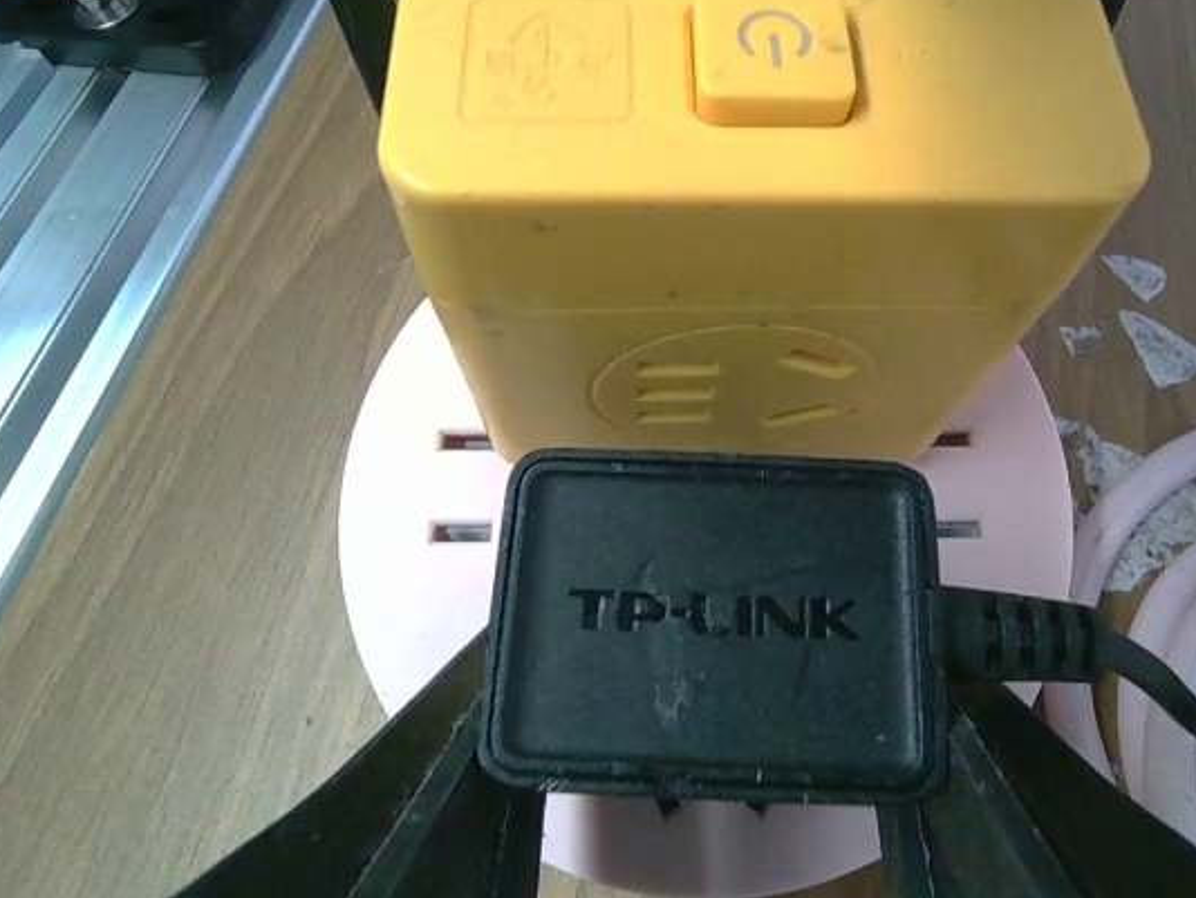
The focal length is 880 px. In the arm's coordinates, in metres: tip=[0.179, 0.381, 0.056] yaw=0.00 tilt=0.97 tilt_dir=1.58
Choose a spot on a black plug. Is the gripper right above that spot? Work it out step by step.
Black plug: at (713, 619)
Where the gripper would land: (709, 667)
Error right in the image ~ 0.001 m
Error up in the image ~ -0.002 m
Image right, in the arm's axes = (cos(yaw), sin(yaw)) = (cos(0.00), sin(0.00)) = (1.000, 0.000)
Image up, in the arm's axes = (-sin(yaw), cos(yaw)) = (0.000, 1.000)
Move = error right * image right + error up * image up = 0.001 * (1.000, 0.000) + (-0.002) * (0.000, 1.000) = (0.001, -0.002) m
Target = tip + move = (0.179, 0.381) + (0.001, -0.002) = (0.180, 0.379) m
Length of the move = sqrt(0.001**2 + (-0.002)**2) = 0.002 m
Lined up (within 0.02 m)? 0.002 < 0.02, so yes
